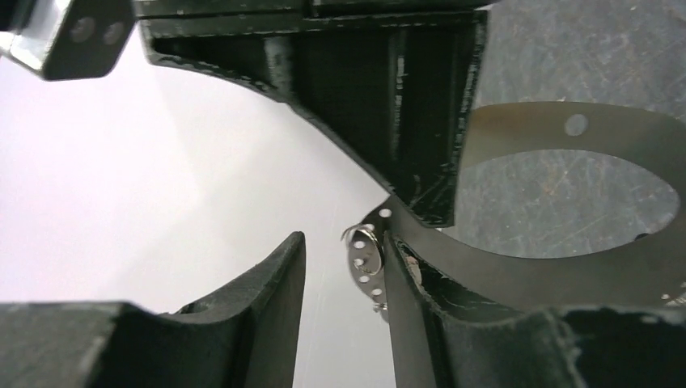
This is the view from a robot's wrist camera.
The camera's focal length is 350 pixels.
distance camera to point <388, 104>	11.8 centimetres
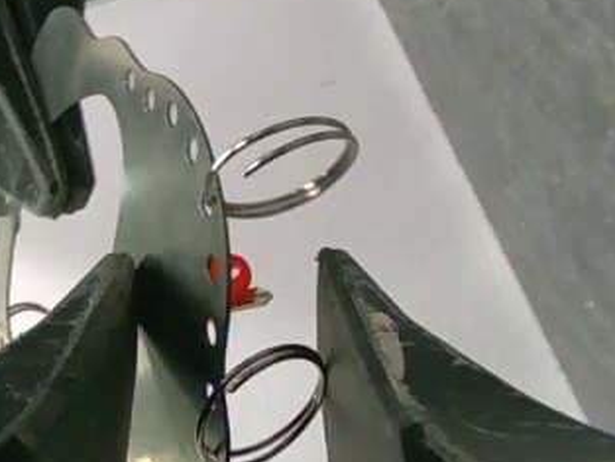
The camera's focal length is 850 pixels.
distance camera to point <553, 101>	57.9 centimetres
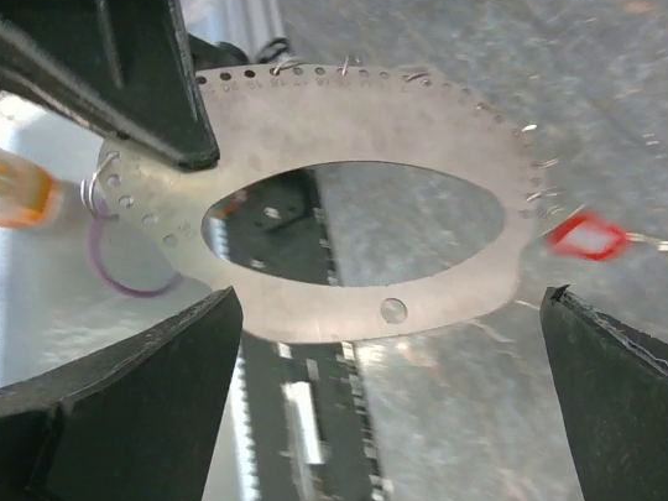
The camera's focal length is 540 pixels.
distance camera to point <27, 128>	83.6 centimetres
